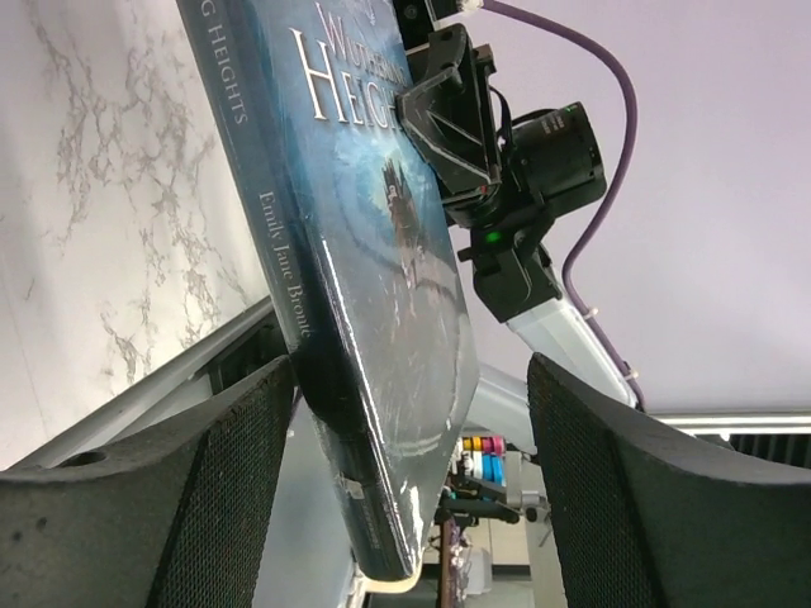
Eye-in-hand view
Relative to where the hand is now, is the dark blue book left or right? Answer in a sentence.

The lateral correction needed for the dark blue book is to the left.

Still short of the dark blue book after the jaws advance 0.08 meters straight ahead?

no

